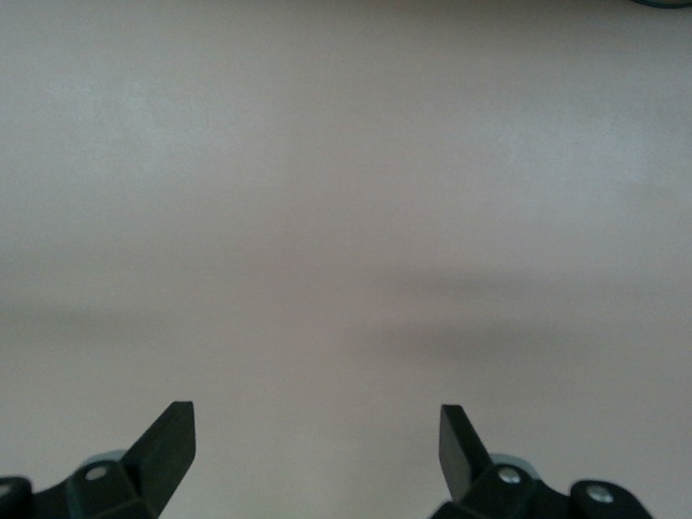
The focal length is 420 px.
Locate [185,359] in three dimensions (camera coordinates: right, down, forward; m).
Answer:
(-0.228, 0.137, 0.582)

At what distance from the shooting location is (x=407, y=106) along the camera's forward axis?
541 mm

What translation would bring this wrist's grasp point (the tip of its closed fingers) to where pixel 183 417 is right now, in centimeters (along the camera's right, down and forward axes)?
(-4.5, -0.7, -2.4)

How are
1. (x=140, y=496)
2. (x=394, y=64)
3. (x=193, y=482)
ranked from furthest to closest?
(x=193, y=482) → (x=394, y=64) → (x=140, y=496)

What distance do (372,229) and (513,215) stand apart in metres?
0.20

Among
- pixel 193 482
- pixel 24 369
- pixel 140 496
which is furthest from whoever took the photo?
pixel 193 482

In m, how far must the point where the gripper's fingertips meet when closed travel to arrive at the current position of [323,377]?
0.45

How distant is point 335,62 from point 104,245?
383 mm

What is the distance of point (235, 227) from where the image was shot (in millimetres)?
553

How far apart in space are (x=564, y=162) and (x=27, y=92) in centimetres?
69.4

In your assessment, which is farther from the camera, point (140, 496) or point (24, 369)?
point (24, 369)

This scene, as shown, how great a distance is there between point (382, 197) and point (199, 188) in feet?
0.78

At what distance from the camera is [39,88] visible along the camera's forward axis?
506 millimetres

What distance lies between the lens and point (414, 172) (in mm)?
557

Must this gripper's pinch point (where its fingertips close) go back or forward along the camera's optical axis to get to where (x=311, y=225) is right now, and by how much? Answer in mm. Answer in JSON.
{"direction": "forward", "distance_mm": 396}

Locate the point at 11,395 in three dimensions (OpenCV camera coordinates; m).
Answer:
(-0.466, 0.185, 0.573)

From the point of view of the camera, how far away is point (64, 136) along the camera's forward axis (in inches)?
20.38

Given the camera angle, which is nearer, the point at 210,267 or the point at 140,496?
the point at 140,496

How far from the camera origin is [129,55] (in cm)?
50.6

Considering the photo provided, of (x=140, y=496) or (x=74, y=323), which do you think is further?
(x=74, y=323)

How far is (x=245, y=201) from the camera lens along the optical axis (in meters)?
0.55

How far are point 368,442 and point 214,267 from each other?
0.34m

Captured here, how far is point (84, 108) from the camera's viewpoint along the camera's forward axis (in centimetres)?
51.4

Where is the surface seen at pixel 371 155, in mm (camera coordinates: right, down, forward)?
(30, -139, 549)

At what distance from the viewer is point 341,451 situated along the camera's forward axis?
627mm

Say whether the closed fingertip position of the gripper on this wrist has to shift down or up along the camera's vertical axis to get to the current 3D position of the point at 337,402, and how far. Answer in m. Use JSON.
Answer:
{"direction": "down", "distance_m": 0.147}

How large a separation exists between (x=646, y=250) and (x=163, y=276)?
681 millimetres
